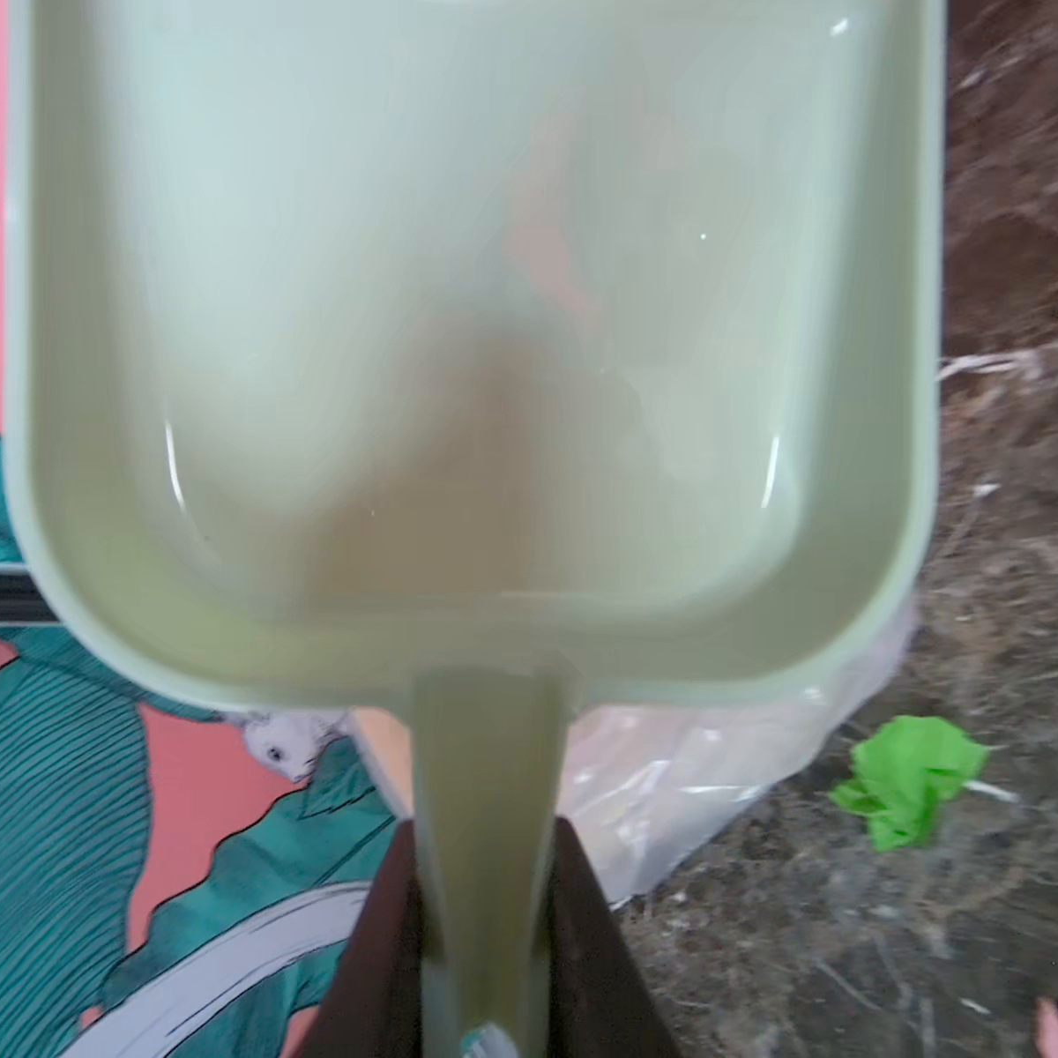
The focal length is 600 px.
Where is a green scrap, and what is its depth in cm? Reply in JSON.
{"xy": [916, 762], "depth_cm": 34.2}
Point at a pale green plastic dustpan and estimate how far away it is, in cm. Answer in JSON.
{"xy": [815, 93], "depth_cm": 9.7}
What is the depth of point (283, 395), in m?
0.098
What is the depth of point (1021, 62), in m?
0.347
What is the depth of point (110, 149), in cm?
8.6
